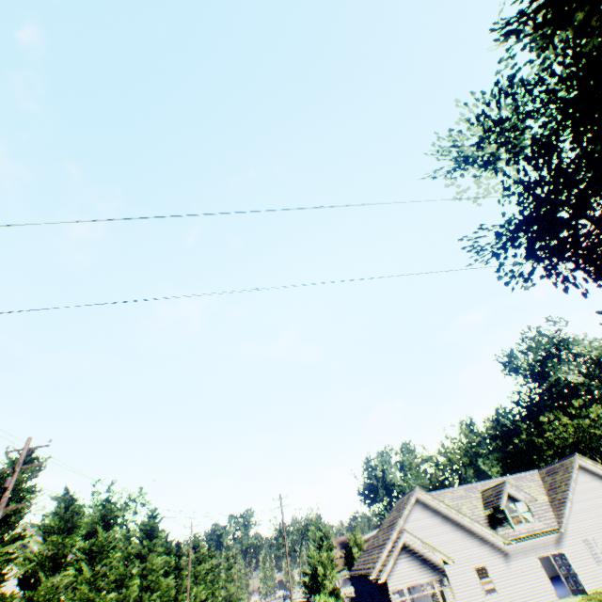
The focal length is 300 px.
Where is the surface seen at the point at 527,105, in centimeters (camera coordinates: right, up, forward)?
(536, 463, 713)

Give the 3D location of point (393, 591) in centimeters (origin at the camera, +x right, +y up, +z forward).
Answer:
(1298, -4064, 4216)

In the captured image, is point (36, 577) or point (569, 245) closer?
point (569, 245)

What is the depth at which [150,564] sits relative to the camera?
29.6m

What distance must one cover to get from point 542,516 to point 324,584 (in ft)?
106

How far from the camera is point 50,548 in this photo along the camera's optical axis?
18.6 m

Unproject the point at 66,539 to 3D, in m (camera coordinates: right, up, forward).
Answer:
(-14.70, -14.94, 18.86)

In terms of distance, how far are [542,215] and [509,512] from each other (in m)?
37.2

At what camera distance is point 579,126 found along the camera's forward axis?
6.52 metres

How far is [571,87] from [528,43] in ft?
4.45

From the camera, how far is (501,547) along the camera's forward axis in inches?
872

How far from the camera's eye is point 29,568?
17375 millimetres

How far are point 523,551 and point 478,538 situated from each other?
3133 millimetres

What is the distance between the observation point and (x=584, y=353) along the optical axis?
67.0 m

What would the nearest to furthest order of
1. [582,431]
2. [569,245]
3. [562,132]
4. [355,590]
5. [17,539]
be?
[569,245]
[562,132]
[17,539]
[355,590]
[582,431]

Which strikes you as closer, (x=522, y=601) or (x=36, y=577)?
(x=36, y=577)

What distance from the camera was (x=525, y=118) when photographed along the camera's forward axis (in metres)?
6.84

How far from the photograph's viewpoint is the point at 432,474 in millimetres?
74000

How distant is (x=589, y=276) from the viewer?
6.53 metres

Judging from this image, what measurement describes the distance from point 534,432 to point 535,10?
7167 centimetres

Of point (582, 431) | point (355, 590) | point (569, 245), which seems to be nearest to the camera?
point (569, 245)

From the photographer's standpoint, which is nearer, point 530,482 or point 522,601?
point 522,601

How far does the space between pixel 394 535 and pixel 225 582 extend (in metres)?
73.2
